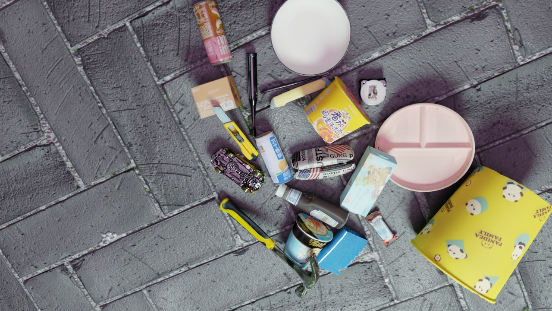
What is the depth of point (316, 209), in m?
1.017
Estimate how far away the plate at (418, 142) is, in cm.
98.1
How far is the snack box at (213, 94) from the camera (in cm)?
97.0
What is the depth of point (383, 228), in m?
1.055
